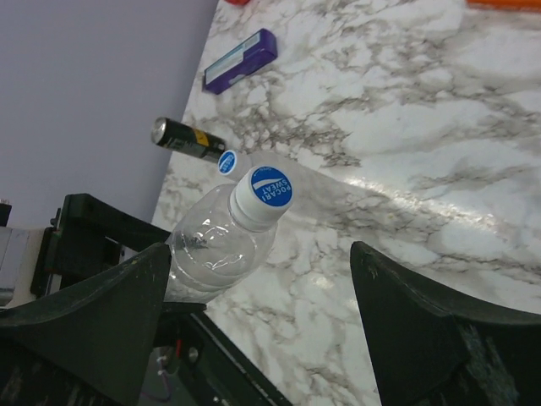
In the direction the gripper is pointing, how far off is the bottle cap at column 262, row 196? 0.034 m
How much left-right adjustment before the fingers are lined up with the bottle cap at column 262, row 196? right by 0.001 m
